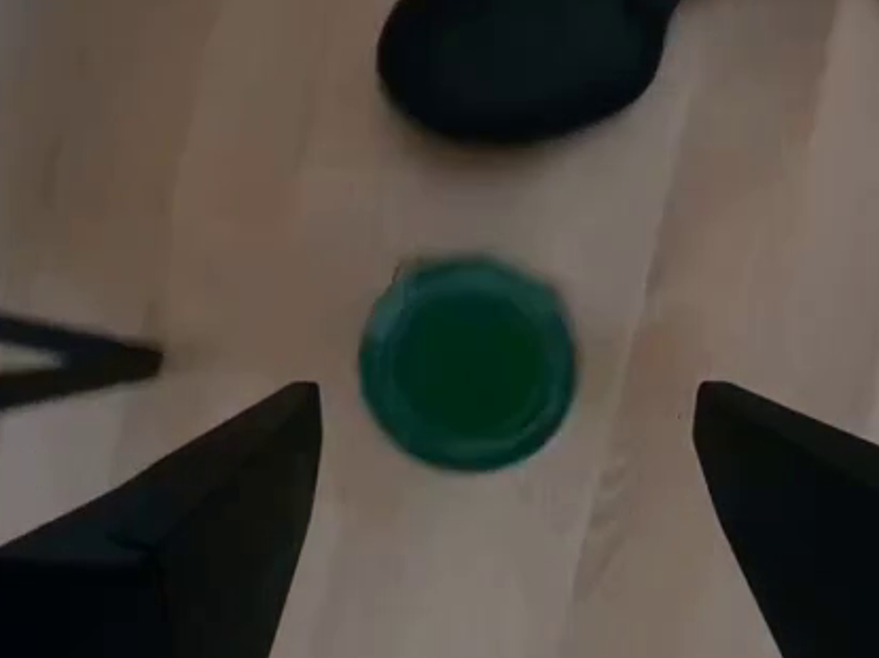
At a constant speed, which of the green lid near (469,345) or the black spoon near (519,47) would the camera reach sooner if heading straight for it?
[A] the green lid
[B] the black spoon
A
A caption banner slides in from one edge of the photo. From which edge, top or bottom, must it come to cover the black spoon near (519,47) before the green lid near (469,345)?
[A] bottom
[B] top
B
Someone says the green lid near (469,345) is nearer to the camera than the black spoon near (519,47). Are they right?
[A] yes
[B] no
A
